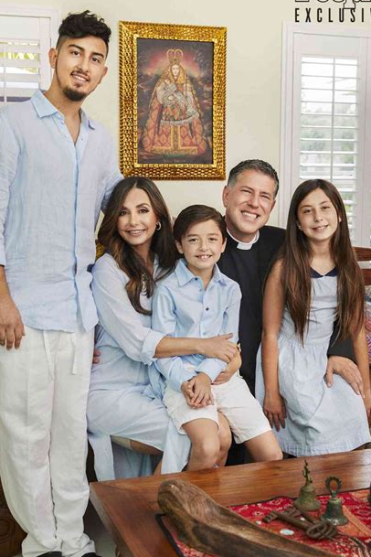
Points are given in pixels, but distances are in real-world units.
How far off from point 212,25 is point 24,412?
280 cm

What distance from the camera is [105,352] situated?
2.46 m

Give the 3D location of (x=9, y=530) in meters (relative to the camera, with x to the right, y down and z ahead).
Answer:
(-0.57, 0.81, 2.45)

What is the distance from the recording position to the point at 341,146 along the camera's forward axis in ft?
15.0

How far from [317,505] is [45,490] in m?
0.91

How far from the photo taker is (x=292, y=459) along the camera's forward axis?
6.80ft

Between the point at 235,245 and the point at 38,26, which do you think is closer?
the point at 235,245

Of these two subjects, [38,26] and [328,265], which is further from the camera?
[38,26]

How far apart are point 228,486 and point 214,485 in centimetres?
4

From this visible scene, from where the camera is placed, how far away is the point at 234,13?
4310mm

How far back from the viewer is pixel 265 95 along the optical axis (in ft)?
14.5

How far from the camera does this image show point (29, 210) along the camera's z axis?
2171mm

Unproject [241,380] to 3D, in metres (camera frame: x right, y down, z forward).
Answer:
(0.19, 0.34, 2.56)

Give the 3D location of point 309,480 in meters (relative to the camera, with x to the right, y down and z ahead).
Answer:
(0.29, 0.46, 1.75)

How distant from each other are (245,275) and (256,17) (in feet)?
7.11

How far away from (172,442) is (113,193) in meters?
0.81

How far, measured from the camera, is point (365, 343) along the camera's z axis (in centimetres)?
276

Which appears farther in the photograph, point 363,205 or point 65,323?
point 363,205

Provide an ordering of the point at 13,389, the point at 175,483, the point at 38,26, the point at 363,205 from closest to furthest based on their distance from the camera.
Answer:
the point at 175,483 < the point at 13,389 < the point at 38,26 < the point at 363,205

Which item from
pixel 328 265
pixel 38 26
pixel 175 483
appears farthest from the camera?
pixel 38 26

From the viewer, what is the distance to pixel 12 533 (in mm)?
2452

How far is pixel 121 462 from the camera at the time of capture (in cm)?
253

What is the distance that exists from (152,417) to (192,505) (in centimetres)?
72
